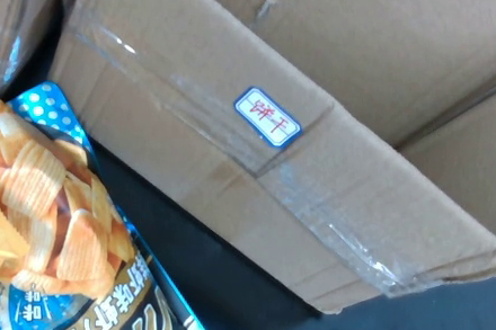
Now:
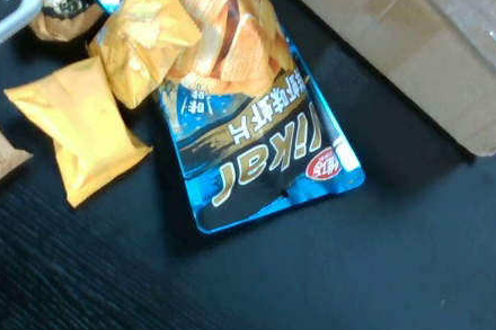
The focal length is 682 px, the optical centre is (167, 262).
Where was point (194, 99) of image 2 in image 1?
[29, 303]
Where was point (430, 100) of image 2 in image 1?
[273, 265]
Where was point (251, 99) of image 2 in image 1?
[93, 301]
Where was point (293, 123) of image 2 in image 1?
[141, 319]
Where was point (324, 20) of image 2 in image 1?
[160, 188]
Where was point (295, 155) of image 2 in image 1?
out of view
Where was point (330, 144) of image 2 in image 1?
[182, 326]
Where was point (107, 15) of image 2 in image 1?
out of view
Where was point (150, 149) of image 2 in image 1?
out of view
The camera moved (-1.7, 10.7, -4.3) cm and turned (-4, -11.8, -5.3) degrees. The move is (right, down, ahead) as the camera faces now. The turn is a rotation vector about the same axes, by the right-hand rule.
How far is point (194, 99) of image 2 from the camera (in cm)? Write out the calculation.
Same point in image 1: (29, 303)
Lens distortion: small
Corrected for the turn = (29, 303) rotated by (4, 11.8, 5.3) degrees = (170, 249)
Disparity in y = 249 − 99 = 150 px
Pixels from centre = 249 − 262 = -13 px
Depth = (focal length × move down − pixels from centre × move ahead) / disparity = (682 × 10.7 − (-13) × (-4.3)) / 150 = (7297.4 − 55.9) / 150 = 7241.5 / 150 = 48.3 cm
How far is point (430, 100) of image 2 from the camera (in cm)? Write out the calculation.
Same point in image 1: (273, 265)
Lens distortion: small
Corrected for the turn = (273, 265) rotated by (4, 11.8, 5.3) degrees = (425, 233)
Disparity in y = 233 − 100 = 133 px
Pixels from centre = 233 − 262 = -29 px
Depth = (focal length × move down − pixels from centre × move ahead) / disparity = (682 × 10.7 − (-29) × (-4.3)) / 133 = (7297.4 − 124.7) / 133 = 7172.7 / 133 = 53.9 cm
